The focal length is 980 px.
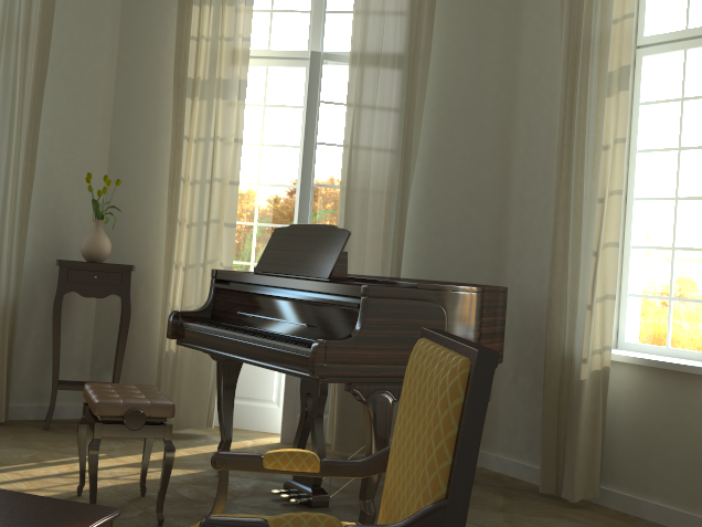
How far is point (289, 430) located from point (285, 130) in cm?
213

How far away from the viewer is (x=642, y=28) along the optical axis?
6032 millimetres

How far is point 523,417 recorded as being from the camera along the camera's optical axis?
624 centimetres

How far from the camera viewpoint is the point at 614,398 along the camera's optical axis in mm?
5692

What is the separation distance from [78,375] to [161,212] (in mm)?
1298

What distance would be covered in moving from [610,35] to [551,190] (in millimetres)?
1046

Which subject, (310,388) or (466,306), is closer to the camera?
(466,306)

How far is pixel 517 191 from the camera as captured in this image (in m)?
6.39

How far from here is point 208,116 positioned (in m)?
6.65

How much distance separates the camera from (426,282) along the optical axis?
16.8 ft

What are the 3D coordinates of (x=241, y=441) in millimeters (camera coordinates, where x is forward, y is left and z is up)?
(6618, 742, -1195)

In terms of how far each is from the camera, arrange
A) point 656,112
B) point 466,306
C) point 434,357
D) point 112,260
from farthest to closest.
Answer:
1. point 112,260
2. point 656,112
3. point 466,306
4. point 434,357

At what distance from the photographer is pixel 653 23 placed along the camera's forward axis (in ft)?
19.7

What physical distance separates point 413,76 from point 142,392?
288 centimetres

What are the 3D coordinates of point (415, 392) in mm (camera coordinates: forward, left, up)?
(2478, -159, -321)

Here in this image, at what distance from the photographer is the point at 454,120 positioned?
21.5 ft

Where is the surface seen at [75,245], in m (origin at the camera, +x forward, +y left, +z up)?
(6.84, 1.95, 0.12)

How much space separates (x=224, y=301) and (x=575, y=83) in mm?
2423

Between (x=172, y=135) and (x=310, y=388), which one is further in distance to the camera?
(x=172, y=135)

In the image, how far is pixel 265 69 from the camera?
7.09m

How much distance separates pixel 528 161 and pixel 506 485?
6.61ft

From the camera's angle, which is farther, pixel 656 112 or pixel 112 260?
pixel 112 260

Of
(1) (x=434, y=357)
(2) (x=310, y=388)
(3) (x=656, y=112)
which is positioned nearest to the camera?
(1) (x=434, y=357)
